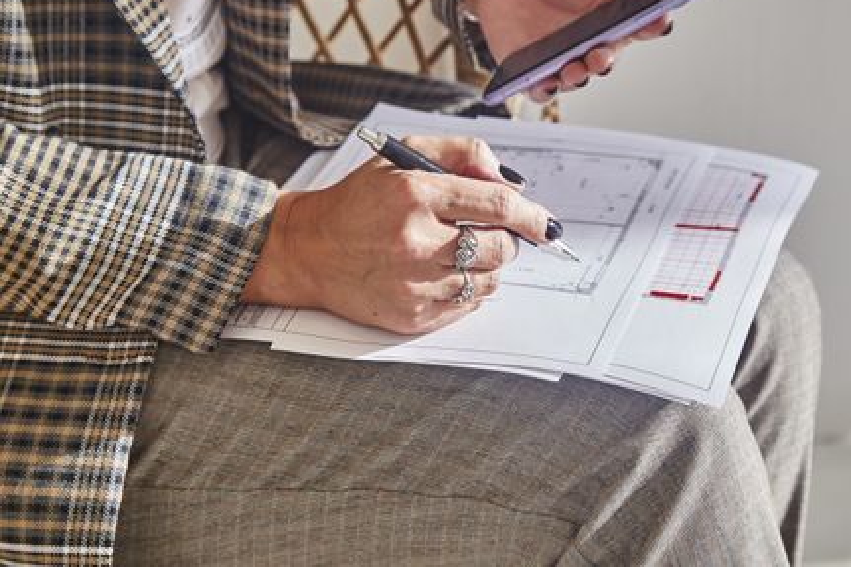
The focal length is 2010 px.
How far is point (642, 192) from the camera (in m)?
1.15
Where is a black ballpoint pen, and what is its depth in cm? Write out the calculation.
Position in the image: (431, 166)
Edge pixels: (358, 129), (577, 261)
Span in pixels = sqrt((577 - 358)^2 + (261 - 129)^2) = 256 px
Physical span: about 13.1 cm
Distance from the camera = focal length * physical span / span in pixels = 2010 * 13.1 / 256 = 102.9 cm
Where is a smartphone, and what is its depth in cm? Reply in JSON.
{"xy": [607, 22], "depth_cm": 110.0}
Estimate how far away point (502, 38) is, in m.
1.23
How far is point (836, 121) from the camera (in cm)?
144.3
